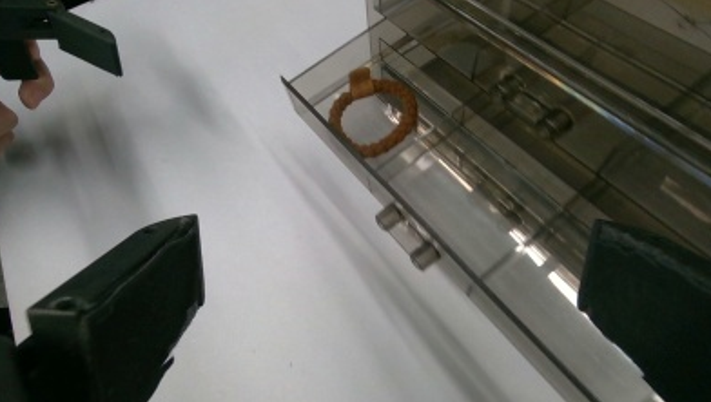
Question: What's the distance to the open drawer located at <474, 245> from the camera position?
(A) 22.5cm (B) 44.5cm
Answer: (A) 22.5cm

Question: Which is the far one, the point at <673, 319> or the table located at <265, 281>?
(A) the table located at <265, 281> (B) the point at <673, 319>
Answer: (A) the table located at <265, 281>

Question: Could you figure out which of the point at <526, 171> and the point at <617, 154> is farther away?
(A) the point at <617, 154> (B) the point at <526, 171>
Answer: (B) the point at <526, 171>

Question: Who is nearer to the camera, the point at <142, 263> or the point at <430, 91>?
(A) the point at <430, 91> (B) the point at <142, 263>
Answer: (B) the point at <142, 263>

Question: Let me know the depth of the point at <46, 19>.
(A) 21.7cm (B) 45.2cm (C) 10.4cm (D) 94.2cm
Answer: (A) 21.7cm

